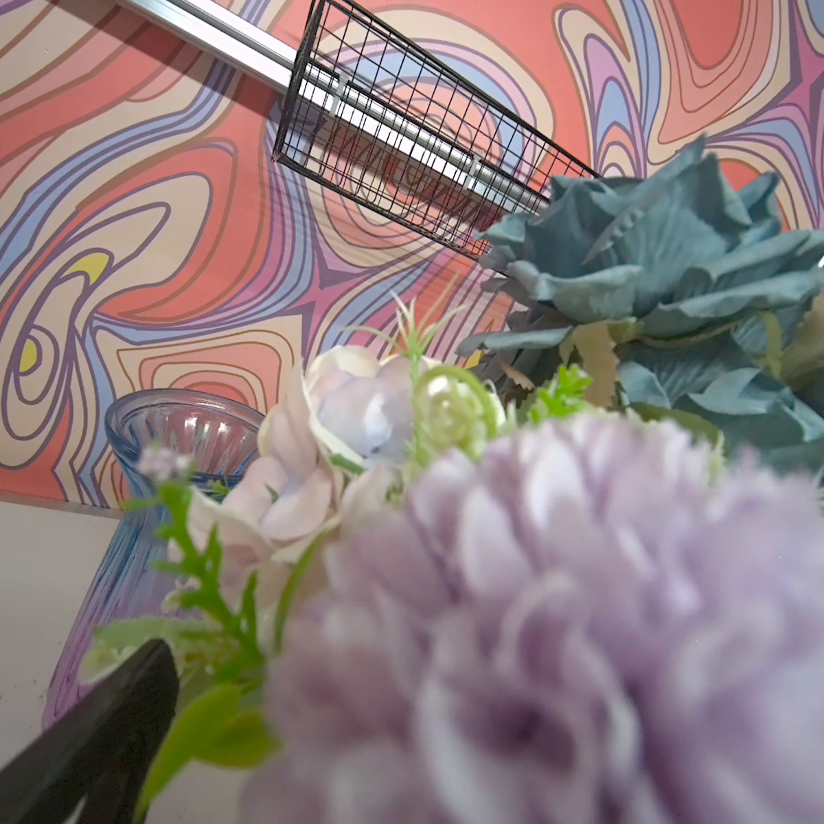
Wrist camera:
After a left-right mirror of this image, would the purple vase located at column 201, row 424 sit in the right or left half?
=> right
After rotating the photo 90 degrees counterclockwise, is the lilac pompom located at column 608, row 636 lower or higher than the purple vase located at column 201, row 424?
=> higher
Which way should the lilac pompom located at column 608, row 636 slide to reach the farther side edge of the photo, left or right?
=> left
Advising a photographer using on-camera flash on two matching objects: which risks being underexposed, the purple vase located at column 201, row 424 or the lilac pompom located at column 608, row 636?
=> the purple vase
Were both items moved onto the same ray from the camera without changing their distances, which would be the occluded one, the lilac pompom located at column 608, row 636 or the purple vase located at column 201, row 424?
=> the purple vase
